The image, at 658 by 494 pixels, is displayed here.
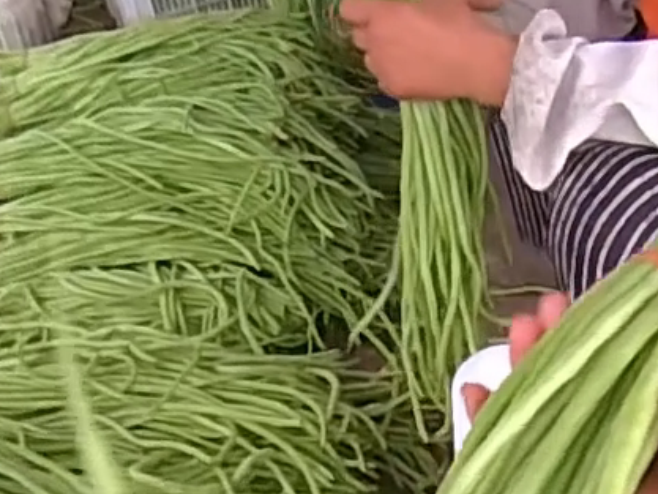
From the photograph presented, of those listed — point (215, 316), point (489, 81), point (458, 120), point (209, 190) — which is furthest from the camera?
point (209, 190)

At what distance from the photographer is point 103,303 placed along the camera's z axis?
3.932 ft

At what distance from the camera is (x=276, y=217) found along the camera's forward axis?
125.2cm

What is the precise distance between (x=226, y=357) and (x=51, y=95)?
727mm

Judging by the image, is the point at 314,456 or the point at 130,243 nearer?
the point at 314,456

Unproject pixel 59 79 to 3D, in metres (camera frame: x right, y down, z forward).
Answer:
(-0.464, -0.290, 1.588)

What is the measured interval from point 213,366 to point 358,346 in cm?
26.0

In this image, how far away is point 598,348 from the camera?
31.8 centimetres

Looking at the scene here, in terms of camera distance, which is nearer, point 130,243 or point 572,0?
point 572,0

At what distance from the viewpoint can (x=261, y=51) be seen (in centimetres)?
152.0

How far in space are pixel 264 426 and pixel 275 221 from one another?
1.241ft

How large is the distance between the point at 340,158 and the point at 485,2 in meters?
0.46

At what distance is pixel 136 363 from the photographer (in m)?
1.01

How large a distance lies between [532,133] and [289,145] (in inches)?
26.02

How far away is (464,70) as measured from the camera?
2.219 ft

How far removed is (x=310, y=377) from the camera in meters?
1.01

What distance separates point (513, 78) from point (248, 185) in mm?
677

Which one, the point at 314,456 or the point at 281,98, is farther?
the point at 281,98

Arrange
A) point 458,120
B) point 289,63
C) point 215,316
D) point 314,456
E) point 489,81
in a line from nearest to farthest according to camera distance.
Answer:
point 489,81, point 458,120, point 314,456, point 215,316, point 289,63

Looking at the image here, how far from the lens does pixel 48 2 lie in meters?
2.26

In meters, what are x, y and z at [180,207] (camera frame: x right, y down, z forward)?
(-0.207, -0.056, 1.291)

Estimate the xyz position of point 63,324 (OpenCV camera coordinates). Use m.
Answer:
(-0.332, 0.096, 1.178)

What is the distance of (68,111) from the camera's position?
1.53 metres
